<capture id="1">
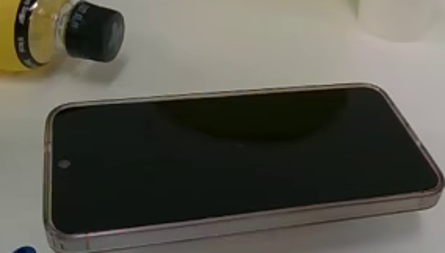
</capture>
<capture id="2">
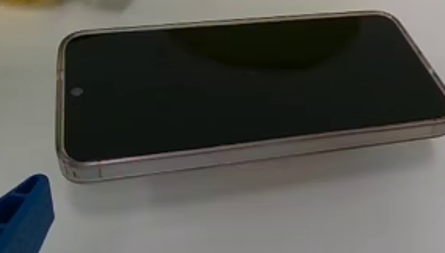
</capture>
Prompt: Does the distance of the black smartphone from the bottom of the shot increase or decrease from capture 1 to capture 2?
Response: increase

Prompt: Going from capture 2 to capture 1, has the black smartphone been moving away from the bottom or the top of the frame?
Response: the top

